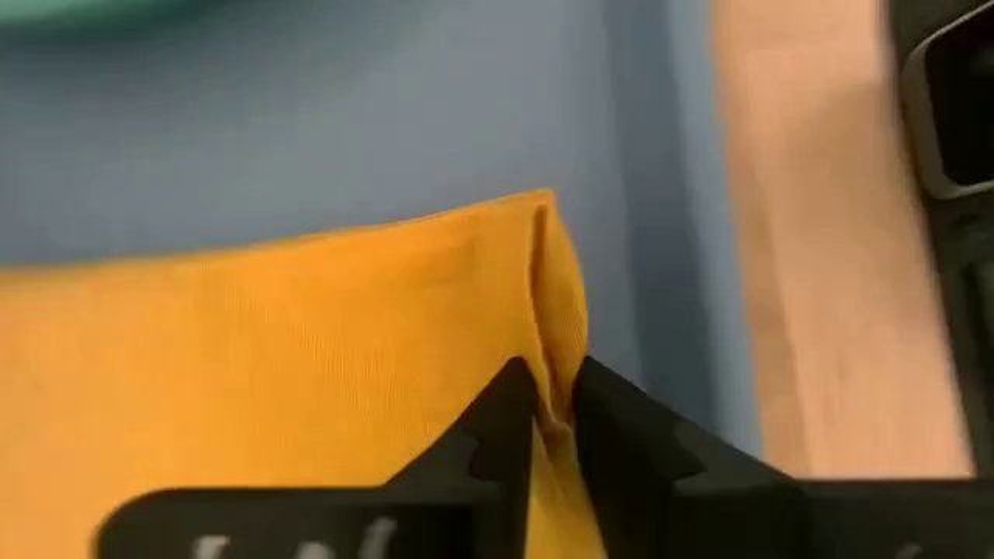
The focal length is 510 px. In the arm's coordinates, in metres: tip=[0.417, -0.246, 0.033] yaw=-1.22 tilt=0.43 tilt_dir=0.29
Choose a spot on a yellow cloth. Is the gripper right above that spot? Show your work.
Yellow cloth: pixel (547, 295)
Going straight down, the gripper lands at: (547, 372)
Offset right in the image ≈ 0.001 m
Offset up in the image ≈ 0.017 m
Image right, in the arm's axes = (cos(yaw), sin(yaw)) = (cos(-1.22), sin(-1.22)) = (0.344, -0.939)
Image up, in the arm's axes = (-sin(yaw), cos(yaw)) = (0.939, 0.344)
Move = offset right × image right + offset up × image up = 0.001 × (0.344, -0.939) + 0.017 × (0.939, 0.344) = (0.016, 0.005) m
New position = tip + move = (0.417, -0.246) + (0.016, 0.005) = (0.433, -0.241) m
Length of the move = √(0.016² + 0.005²) = 0.017 m
Lined up (within 0.02 m)? 0.017 < 0.02, so yes
